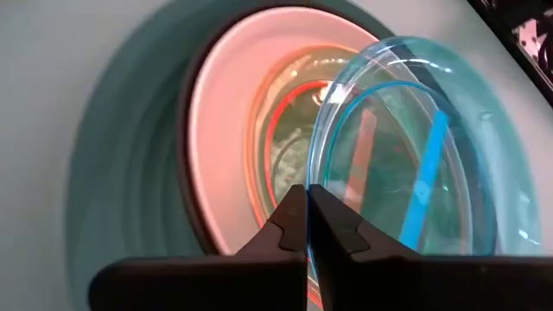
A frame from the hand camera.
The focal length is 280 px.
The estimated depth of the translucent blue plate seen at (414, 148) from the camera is 0.165 metres.
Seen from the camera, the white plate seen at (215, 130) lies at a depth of 0.130 metres.
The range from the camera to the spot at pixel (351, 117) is 0.151 metres.
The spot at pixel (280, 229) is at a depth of 0.070 metres.
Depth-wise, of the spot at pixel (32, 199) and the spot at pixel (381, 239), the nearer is the spot at pixel (381, 239).
